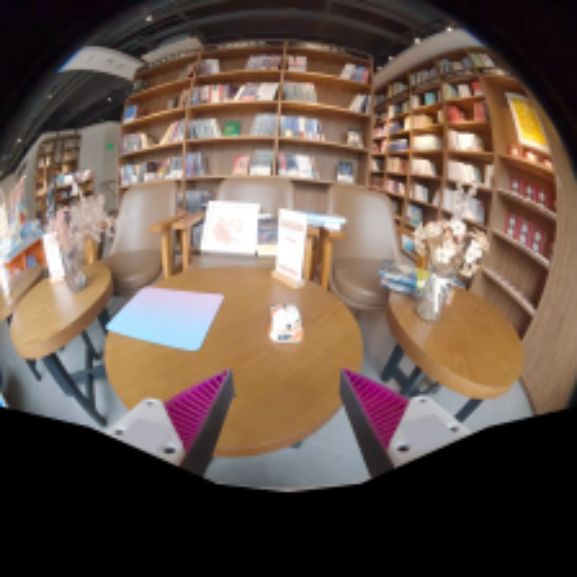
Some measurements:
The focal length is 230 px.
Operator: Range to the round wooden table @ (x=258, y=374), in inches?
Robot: 14.4 in
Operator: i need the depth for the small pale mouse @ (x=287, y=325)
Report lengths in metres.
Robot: 0.439 m
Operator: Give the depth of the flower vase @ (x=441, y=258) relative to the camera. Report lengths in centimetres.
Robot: 41.3 cm
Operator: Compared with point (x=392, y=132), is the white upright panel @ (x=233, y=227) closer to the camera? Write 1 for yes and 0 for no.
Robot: 1
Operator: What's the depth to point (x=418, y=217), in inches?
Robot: 105.0 in
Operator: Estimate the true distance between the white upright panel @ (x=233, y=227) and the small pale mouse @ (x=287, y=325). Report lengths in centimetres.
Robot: 83.2 cm
